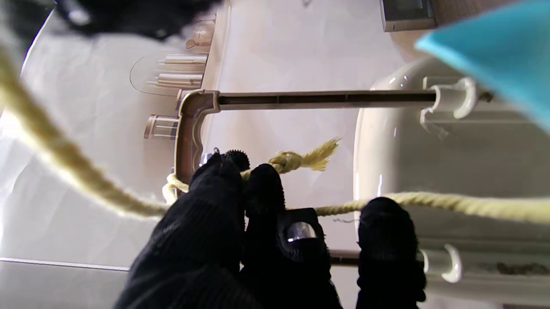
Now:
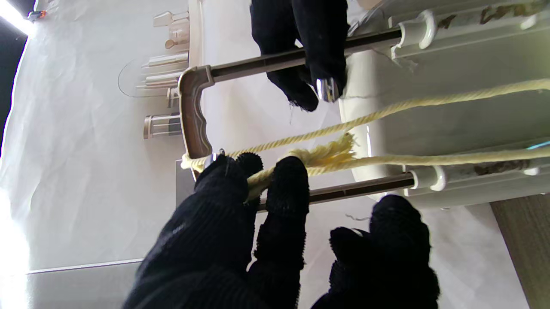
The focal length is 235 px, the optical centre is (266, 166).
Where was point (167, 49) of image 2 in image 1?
[187, 49]
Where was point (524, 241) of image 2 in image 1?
out of view
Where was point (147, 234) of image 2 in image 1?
[126, 243]
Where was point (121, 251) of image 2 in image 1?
[95, 256]
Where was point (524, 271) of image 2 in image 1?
out of view
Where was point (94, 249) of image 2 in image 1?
[68, 247]
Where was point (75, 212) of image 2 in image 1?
[57, 203]
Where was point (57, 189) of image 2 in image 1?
[44, 174]
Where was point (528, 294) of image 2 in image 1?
out of view
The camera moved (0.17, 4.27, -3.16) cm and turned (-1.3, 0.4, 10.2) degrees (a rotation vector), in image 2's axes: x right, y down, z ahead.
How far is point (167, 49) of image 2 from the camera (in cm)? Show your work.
Same point in image 1: (187, 49)
Lens distortion: small
Without the rotation = (187, 49) rotated by (1.3, -0.4, -10.2) degrees = (164, 58)
Parallax in y = 58 - 49 = 9 px, too small to triangulate
Depth ≈ 69.7 cm
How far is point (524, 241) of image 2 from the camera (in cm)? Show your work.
Same point in image 1: out of view, so can't triangulate
Depth ≈ 33.4 cm
